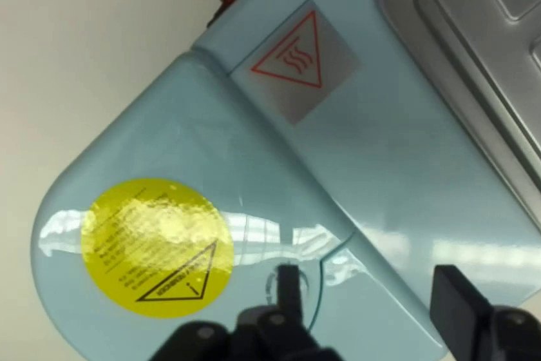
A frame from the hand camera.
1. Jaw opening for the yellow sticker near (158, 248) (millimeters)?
About 65 millimeters
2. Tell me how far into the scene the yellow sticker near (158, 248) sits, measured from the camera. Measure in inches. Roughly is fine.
About 8 inches
